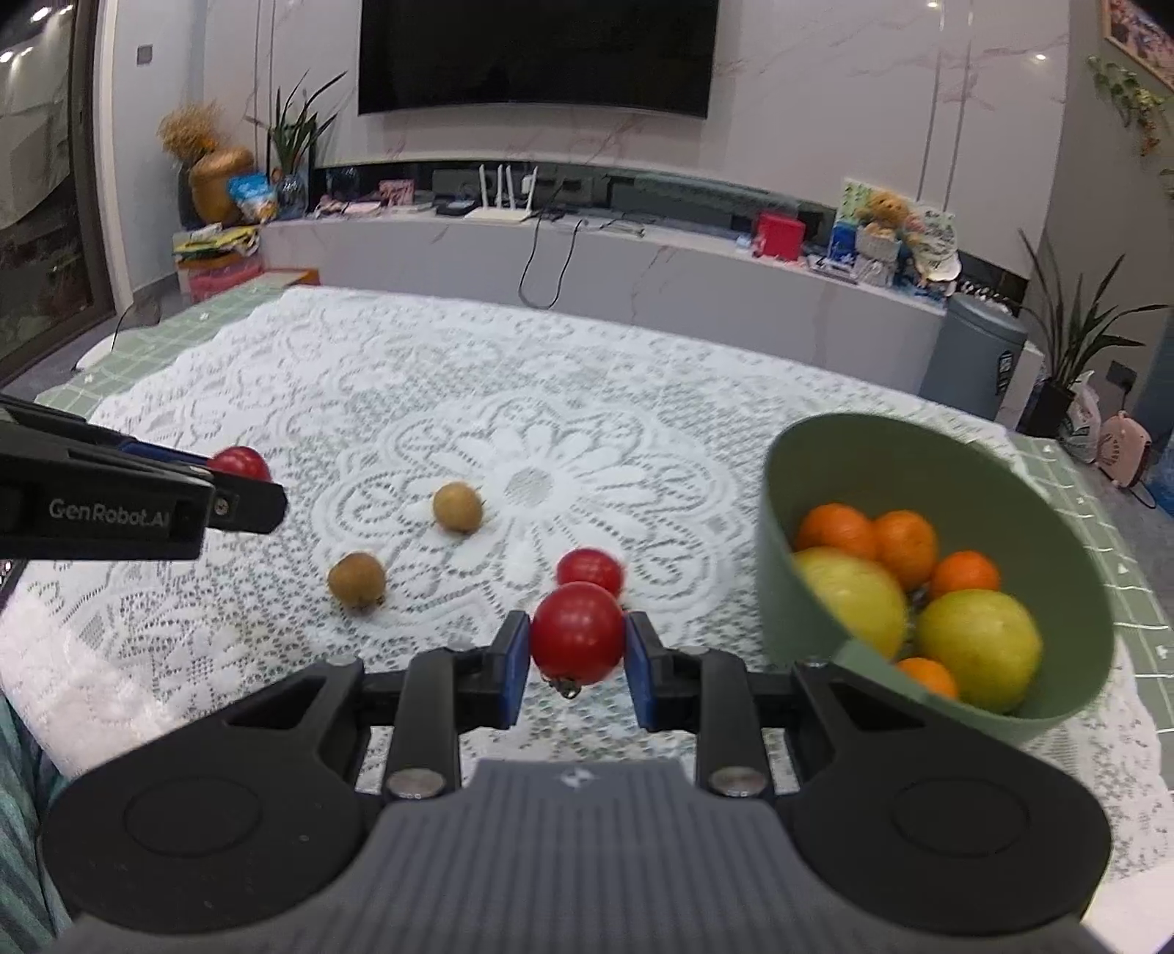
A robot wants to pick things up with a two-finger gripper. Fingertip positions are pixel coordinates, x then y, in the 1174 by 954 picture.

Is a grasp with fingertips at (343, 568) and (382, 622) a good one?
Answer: Yes

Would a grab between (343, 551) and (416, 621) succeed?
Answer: Yes

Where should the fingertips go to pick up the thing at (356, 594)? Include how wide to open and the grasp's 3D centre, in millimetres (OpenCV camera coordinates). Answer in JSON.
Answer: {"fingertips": [[305, 575], [422, 610]], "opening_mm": 68, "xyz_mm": [-105, 47, 248]}

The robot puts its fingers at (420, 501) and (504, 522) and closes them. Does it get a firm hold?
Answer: Yes

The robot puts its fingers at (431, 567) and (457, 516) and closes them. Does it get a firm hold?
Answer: No

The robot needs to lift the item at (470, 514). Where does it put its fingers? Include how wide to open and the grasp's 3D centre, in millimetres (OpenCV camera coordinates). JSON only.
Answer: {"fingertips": [[408, 506], [510, 530]], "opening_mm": 61, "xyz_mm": [-66, 13, 296]}

